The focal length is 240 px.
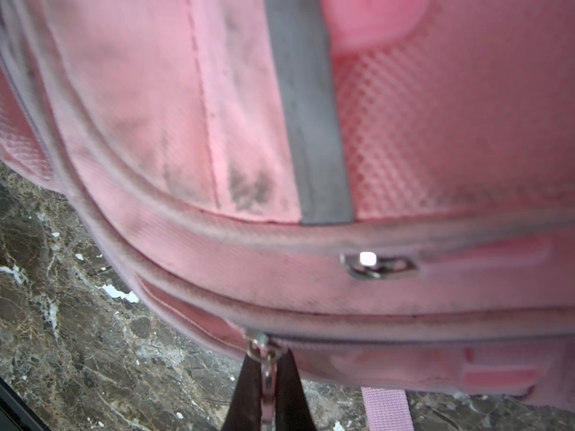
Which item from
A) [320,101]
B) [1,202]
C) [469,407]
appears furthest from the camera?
[1,202]

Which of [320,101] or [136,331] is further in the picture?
[136,331]

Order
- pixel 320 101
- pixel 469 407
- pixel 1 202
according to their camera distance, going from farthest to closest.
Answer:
pixel 1 202, pixel 469 407, pixel 320 101

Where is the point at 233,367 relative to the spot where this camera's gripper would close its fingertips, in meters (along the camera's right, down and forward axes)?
(-0.029, 0.047, 0.073)

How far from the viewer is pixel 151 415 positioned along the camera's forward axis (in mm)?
173

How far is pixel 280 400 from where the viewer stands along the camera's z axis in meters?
0.06

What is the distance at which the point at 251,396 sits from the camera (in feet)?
0.21

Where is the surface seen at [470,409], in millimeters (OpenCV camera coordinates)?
(110, 110, 154)

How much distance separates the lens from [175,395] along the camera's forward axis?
0.560 feet

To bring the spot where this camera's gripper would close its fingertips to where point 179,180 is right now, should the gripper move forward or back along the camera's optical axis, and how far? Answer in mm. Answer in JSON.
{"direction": "back", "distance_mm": 36}

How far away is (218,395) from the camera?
167 millimetres

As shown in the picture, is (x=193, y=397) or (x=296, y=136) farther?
(x=193, y=397)

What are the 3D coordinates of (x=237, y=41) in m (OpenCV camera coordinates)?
(-0.010, -0.032, 0.048)

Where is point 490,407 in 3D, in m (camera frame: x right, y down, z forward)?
(0.121, 0.107, 0.153)

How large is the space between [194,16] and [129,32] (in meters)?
0.02

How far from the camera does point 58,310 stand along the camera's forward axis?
176 mm

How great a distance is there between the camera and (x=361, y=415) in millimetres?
159

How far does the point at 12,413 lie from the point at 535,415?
393 millimetres

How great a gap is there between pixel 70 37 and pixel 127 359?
0.652ft

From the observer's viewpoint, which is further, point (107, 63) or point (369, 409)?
point (369, 409)

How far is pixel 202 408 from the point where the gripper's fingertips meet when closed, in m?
0.12

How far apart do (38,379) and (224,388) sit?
6.56 inches

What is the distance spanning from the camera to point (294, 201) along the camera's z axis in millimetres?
54

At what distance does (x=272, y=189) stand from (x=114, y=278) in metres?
0.18

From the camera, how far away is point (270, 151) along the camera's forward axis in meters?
0.05

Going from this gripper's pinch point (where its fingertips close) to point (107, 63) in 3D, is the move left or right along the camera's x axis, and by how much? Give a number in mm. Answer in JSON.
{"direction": "left", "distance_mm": 34}

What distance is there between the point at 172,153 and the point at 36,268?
0.22 m
